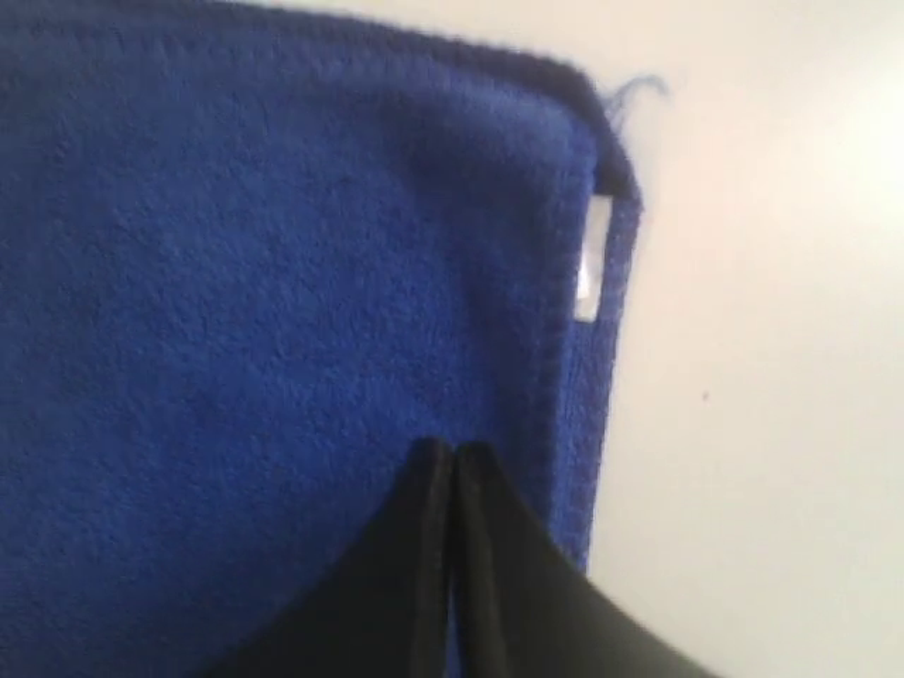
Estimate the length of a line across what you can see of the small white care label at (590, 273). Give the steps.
Actual size ≈ 2.6 cm
Edge pixels: (585, 320), (599, 197)
Apparent size = sqrt((599 - 585)^2 + (320 - 197)^2) = 124 px
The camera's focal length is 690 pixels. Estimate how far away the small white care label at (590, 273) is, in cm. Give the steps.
Depth = focal length * actual size / apparent size = 690 * 2.6 / 124 = 14.5 cm
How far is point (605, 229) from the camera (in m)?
0.146
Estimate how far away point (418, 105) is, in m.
0.145
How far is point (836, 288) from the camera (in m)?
0.147
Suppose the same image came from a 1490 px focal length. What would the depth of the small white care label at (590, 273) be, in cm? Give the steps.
Depth = focal length * actual size / apparent size = 1490 * 2.6 / 124 = 31.2 cm
